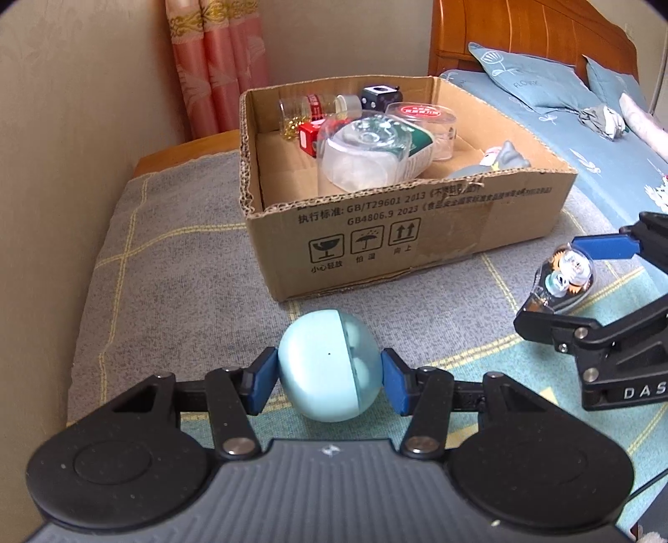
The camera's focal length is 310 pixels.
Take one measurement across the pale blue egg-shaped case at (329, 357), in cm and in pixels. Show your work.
Physical span ≈ 5.3 cm
Edges: (326, 309), (334, 422)
Apparent span = √((334 − 326)² + (422 − 309)²) = 113 px
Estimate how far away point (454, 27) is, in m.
0.84
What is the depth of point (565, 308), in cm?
15.6
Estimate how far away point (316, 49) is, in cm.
101.6
